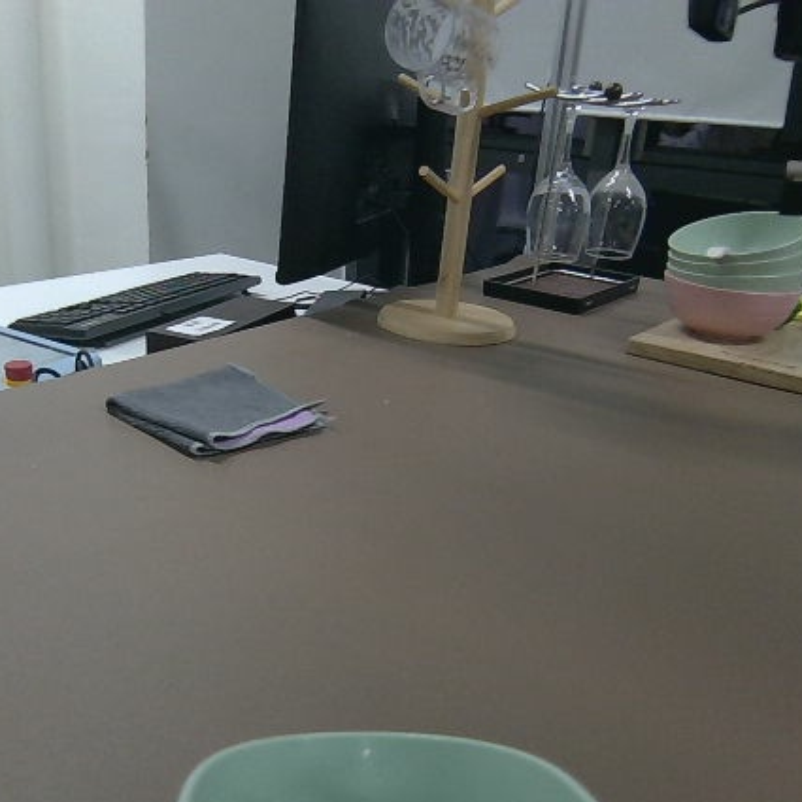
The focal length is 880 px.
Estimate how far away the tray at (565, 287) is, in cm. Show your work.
Physical size ≈ 15.4 cm
Edge pixels: (498, 276), (619, 297)
Size in pixels = √((619 - 498)² + (297 - 276)²) = 123 px
Depth = focal length · physical size / size in pixels = 880 · 15.4 / 123 = 110.2 cm
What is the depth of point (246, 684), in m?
0.370
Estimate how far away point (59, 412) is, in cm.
64.9
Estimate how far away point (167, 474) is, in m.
0.560
